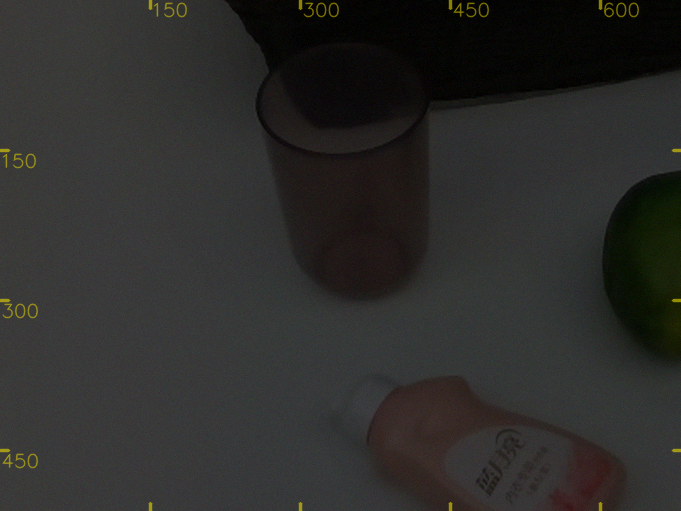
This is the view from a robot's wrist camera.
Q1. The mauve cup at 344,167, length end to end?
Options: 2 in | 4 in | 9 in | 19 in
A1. 4 in

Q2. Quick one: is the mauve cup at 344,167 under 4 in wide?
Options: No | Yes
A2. Yes

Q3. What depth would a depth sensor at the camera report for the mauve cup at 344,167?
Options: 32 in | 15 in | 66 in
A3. 15 in

